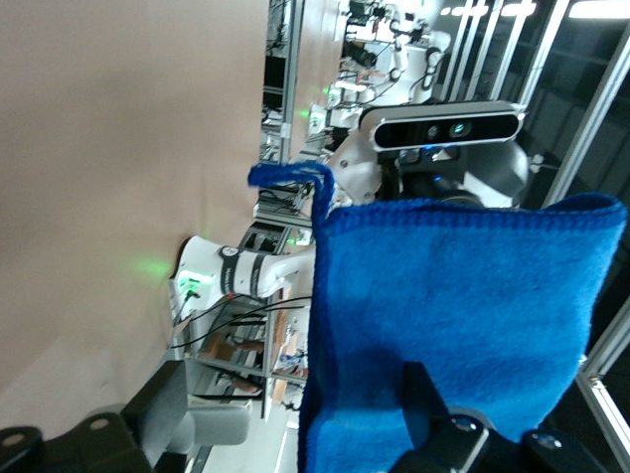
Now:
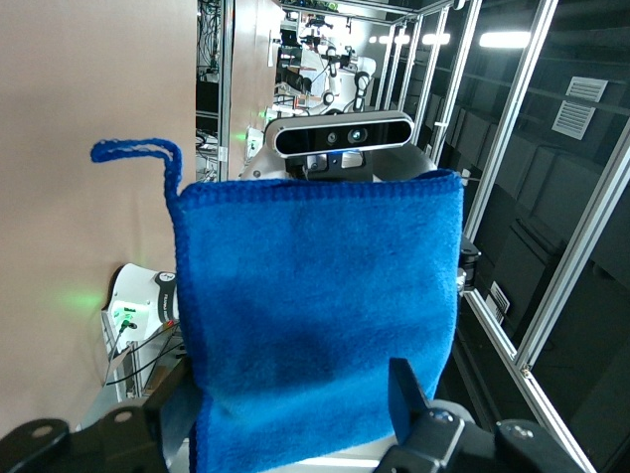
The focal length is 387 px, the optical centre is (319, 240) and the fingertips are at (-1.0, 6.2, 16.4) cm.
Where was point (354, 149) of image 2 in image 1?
[453, 144]
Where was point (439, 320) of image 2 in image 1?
[568, 355]
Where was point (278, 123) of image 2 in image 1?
[376, 114]
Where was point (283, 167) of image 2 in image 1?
[374, 159]
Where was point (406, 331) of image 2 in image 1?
[532, 364]
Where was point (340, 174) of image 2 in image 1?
[433, 168]
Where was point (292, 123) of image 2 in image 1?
[392, 115]
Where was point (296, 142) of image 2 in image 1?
[395, 136]
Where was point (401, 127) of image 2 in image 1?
[509, 121]
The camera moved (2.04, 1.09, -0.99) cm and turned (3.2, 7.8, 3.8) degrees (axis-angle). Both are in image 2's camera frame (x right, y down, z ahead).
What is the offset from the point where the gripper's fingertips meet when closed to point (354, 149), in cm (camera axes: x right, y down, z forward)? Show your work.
Match in image 1: (453, 144)
Lens distortion: small
Corrected for the turn = (453, 144) rotated by (-3.2, -7.8, -3.8) degrees = (390, 163)
Shift in x = 390 − 354 = 36 px
Pixels from centre = 390 − 319 = 71 px
Depth = (focal length × move right − pixels from centre × move ahead) / shift = (387 × 2.04 − 71 × (-0.99)) / 36 = (789.48 − (-70.29)) / 36 = 859.77 / 36 = 23.9 cm
Right of the camera = (x − centre x) × depth / focal length = (354 − 319) × 23.9 / 387 = 2.2 cm
Down from the camera = (y − centre y) × depth / focal length = (149 − 240) × 23.9 / 387 = -5.6 cm
From the fingertips = (right, down, depth) − fingertips = (2.2, -5.6, 23.9) − (-1.0, 6.2, 16.4) = (3.2, -11.8, 7.5) cm
If I closed now, would that point be between the fingertips? no
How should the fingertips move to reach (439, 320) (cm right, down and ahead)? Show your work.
Match in image 1: (568, 355)
Lens distortion: small
Corrected for the turn = (568, 355) rotated by (-3.2, -7.8, -3.8) degrees = (510, 355)
Shift in x = 510 − 439 = 71 px
Pixels from centre = 510 − 319 = 191 px
Depth = (focal length × move right − pixels from centre × move ahead) / shift = (387 × 2.04 − 191 × (-0.99)) / 71 = (789.48 − (-189.09)) / 71 = 978.57 / 71 = 13.8 cm
Right of the camera = (x − centre x) × depth / focal length = (439 − 319) × 13.8 / 387 = 4.3 cm
Down from the camera = (y − centre y) × depth / focal length = (320 − 240) × 13.8 / 387 = 2.9 cm
From the fingertips = (right, down, depth) − fingertips = (4.3, 2.9, 13.8) − (-1.0, 6.2, 16.4) = (5.3, -3.3, -2.6) cm
If I closed now, would that point be between the fingertips? no
